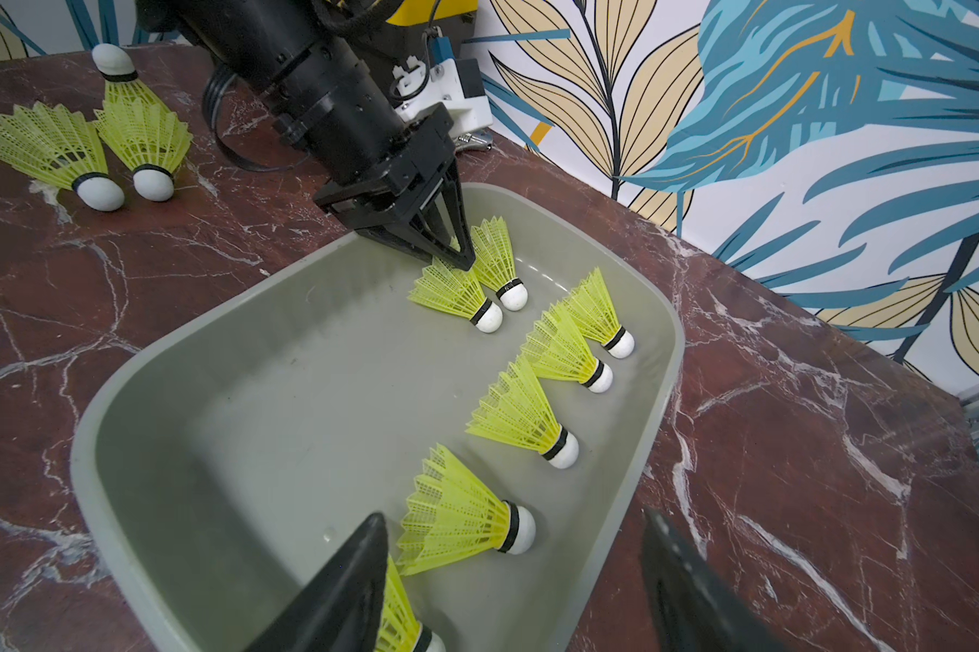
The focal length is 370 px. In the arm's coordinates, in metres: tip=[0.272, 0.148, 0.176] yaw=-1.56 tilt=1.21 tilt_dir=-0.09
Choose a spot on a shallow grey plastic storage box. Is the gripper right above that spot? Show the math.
Shallow grey plastic storage box: pixel (284, 422)
Where the gripper would land: (444, 610)
Error right in the image ≈ -0.120 m
Error up in the image ≈ 0.092 m
Image right, in the arm's axes = (cos(yaw), sin(yaw)) = (cos(-1.56), sin(-1.56)) = (0.011, -1.000)
Image up, in the arm's axes = (-sin(yaw), cos(yaw)) = (1.000, 0.011)
Move = error right * image right + error up * image up = -0.120 * (0.011, -1.000) + 0.092 * (1.000, 0.011) = (0.091, 0.121) m
Goal = tip + move = (0.272, 0.148) + (0.091, 0.121) = (0.363, 0.269) m
Distance to move = sqrt(0.091^2 + 0.121^2) = 0.151 m
Lined up (within 0.02 m)? 0.151 >= 0.02, so no
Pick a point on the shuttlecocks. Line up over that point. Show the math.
Shuttlecocks: pixel (518, 417)
Where the gripper would land: (444, 610)
Error right in the image ≈ 0.033 m
Error up in the image ≈ 0.098 m
Image right, in the arm's axes = (cos(yaw), sin(yaw)) = (cos(-1.56), sin(-1.56)) = (0.011, -1.000)
Image up, in the arm's axes = (-sin(yaw), cos(yaw)) = (1.000, 0.011)
Move = error right * image right + error up * image up = 0.033 * (0.011, -1.000) + 0.098 * (1.000, 0.011) = (0.098, -0.032) m
Goal = tip + move = (0.272, 0.148) + (0.098, -0.032) = (0.370, 0.116) m
Distance to move = sqrt(0.098^2 + (-0.032)^2) = 0.103 m
Lined up before moving (within 0.02 m)? 0.103 >= 0.02, so no
